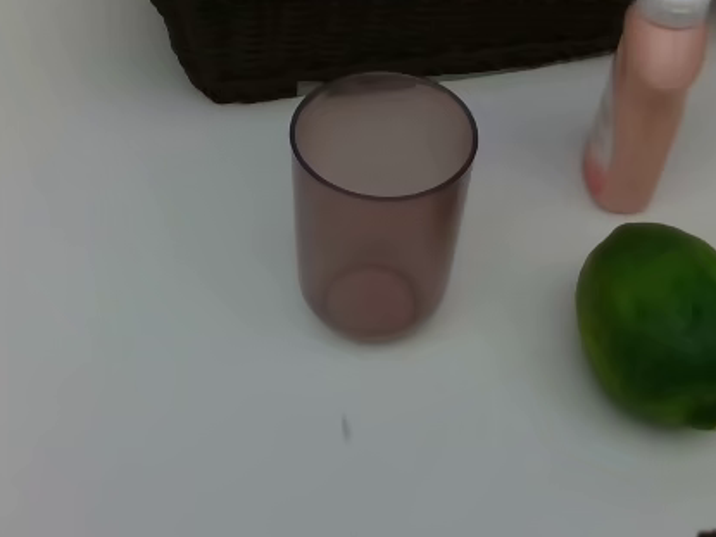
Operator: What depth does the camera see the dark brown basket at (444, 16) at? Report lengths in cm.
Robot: 53.5 centimeters
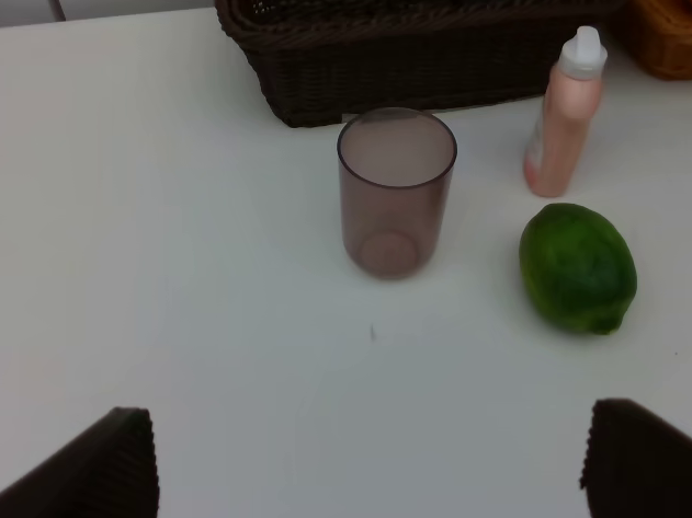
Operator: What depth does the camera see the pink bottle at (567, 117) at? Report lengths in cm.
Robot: 44.8 centimeters
